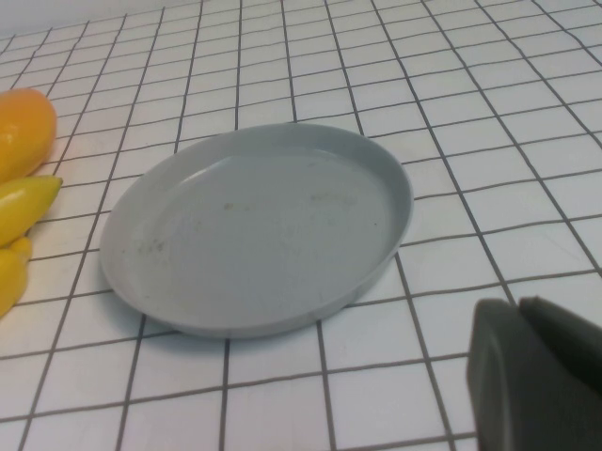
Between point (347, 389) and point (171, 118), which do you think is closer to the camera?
point (347, 389)

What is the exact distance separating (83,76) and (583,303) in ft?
1.688

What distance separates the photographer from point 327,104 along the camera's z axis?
0.470 m

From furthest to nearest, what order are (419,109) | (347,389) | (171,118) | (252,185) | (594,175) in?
(171,118)
(419,109)
(252,185)
(594,175)
(347,389)

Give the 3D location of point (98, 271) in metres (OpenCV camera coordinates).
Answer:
(-0.125, 0.021, 0.356)

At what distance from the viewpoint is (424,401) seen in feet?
0.835

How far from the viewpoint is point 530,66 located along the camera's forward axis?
0.466 metres

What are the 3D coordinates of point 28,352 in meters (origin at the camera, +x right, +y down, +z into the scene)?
(-0.148, 0.063, 0.315)

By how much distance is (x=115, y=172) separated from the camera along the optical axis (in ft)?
1.449

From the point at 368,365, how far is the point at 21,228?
0.239 m

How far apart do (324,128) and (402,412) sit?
0.222 m

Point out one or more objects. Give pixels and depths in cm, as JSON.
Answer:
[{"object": "mango", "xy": [21, 132], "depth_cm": 42.2}, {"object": "grey plate", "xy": [255, 230], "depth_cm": 35.8}]

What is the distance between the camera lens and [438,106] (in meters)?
0.441

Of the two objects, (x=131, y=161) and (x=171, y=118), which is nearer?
(x=131, y=161)

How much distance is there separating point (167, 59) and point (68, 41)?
0.166m

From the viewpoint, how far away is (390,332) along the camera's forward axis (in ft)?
0.937

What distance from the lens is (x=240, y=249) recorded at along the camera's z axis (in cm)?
34.7

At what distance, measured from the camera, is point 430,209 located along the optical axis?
1.151 feet
